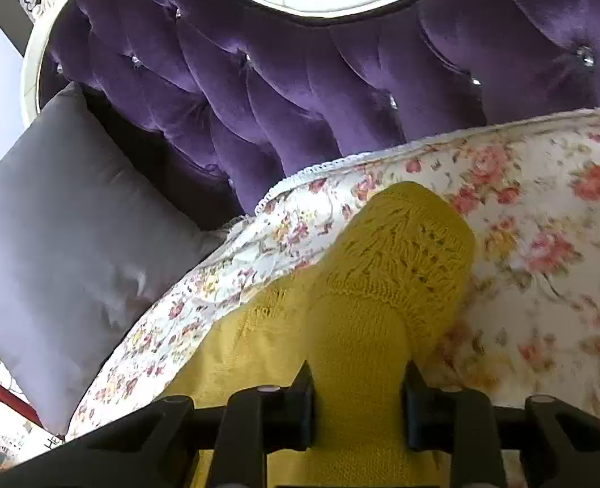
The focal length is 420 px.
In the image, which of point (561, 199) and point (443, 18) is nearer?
point (561, 199)

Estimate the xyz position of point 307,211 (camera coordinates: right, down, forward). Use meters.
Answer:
(0.007, -0.031, 0.402)

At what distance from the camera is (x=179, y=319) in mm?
440

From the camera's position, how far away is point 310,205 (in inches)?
15.77

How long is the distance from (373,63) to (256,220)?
21.2cm

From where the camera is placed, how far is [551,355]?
5.59 inches

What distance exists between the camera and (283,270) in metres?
0.359

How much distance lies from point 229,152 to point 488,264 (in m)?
0.435

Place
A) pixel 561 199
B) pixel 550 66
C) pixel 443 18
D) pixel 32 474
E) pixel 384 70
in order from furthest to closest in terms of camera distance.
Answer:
pixel 384 70 → pixel 443 18 → pixel 550 66 → pixel 561 199 → pixel 32 474

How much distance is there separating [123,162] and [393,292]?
503 mm

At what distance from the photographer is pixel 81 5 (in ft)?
1.716

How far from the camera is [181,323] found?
42.6 cm

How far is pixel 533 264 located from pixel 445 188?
10.4 cm

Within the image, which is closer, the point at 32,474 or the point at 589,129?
the point at 32,474

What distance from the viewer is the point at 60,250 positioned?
0.486m

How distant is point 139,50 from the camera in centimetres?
51.6

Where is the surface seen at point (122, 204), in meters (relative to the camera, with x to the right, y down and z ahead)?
(-0.231, -0.053, 0.514)

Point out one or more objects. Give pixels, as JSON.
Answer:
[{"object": "openwork lace band", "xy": [411, 247]}]
